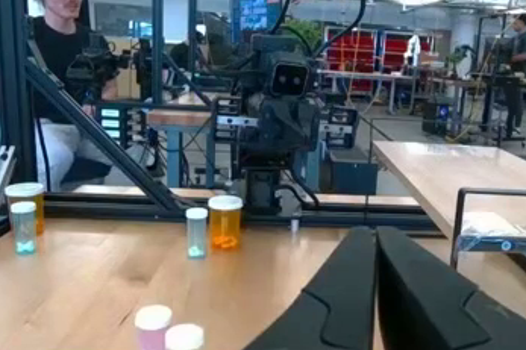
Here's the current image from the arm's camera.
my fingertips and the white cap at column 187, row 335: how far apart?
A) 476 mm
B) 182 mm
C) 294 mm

C) 294 mm

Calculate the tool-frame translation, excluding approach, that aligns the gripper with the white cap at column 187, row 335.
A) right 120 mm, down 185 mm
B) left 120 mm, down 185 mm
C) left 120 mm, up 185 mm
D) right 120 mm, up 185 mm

B) left 120 mm, down 185 mm

